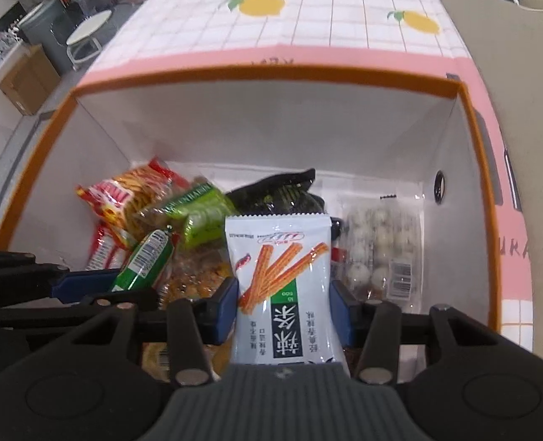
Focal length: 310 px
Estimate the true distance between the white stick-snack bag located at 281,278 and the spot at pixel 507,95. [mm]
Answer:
350
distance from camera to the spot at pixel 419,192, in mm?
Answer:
234
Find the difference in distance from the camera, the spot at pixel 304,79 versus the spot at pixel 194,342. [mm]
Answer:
100
